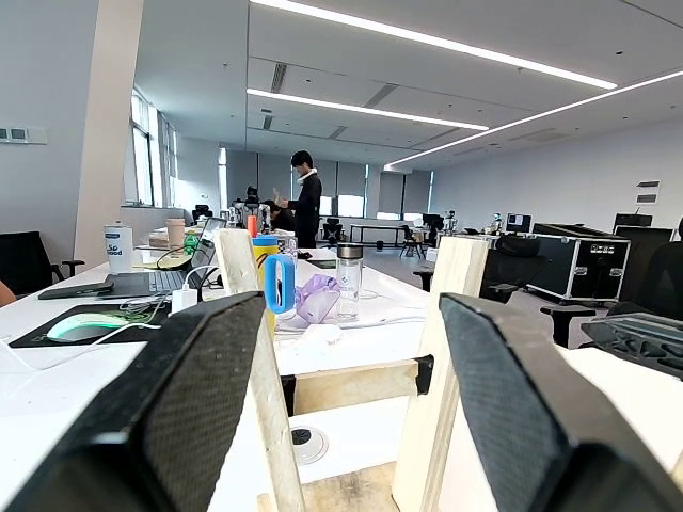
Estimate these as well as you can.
the spot at pixel [307, 379] distance from lens (cm) ... 20.7
extra camera distance the spot at pixel [372, 476] compared to the spot at pixel [448, 276] (cm) ... 4.1
the spot at pixel [358, 353] depth estimate (cm) ... 59.7
depth to the spot at pixel [308, 447] (cm) ... 34.5
